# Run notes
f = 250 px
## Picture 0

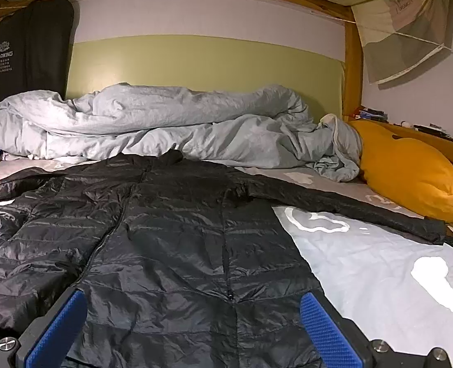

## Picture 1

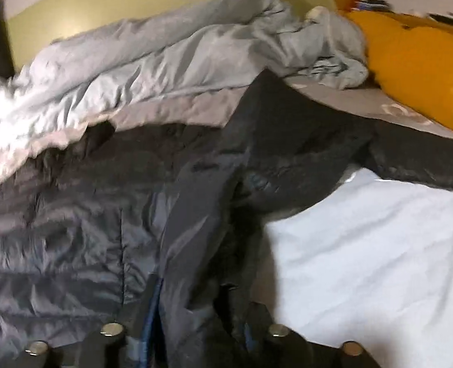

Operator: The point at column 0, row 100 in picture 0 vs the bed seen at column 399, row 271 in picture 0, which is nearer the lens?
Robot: The nearer one is the bed seen at column 399, row 271 in picture 0.
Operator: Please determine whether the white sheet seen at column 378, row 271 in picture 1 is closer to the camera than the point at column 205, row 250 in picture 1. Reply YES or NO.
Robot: NO
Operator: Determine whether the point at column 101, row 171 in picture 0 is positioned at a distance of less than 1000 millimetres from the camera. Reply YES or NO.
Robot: YES
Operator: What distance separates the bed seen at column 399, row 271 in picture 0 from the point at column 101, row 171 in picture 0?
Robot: Close to 718 millimetres.
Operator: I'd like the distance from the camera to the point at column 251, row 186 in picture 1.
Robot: I'd say 208 millimetres.
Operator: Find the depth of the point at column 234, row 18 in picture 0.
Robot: 1088 millimetres from the camera.
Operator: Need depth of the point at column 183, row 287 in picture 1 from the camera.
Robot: Roughly 98 millimetres.
